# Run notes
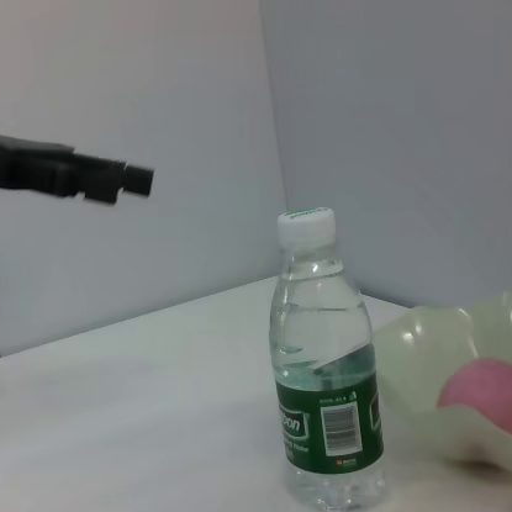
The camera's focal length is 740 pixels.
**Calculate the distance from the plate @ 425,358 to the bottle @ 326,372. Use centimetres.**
17.5 centimetres

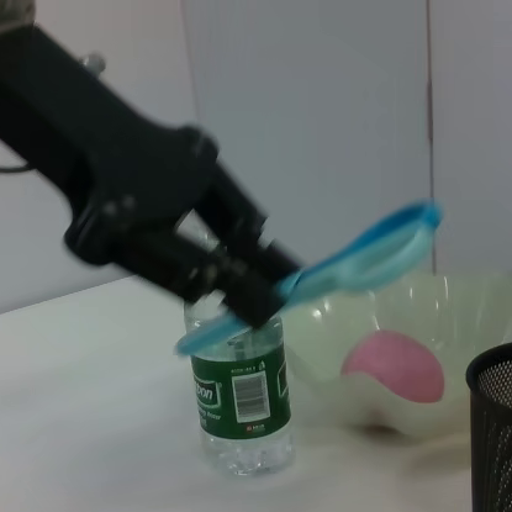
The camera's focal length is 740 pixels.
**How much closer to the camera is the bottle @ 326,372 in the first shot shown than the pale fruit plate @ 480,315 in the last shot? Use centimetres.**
15.1 centimetres

